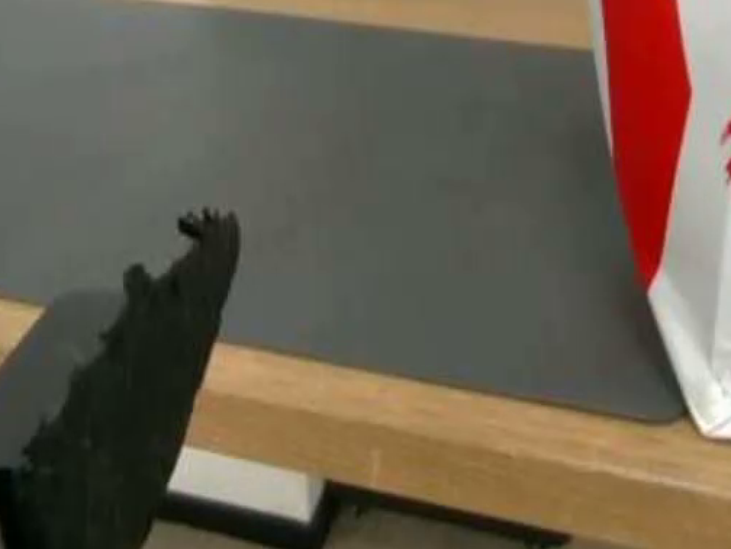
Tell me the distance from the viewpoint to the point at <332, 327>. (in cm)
29.9 cm
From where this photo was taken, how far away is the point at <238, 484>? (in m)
1.346 m
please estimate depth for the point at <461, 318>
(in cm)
29.6 cm
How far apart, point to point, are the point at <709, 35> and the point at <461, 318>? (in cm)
13.4 cm
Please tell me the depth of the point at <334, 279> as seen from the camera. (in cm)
32.6 cm
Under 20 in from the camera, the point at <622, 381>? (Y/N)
Y
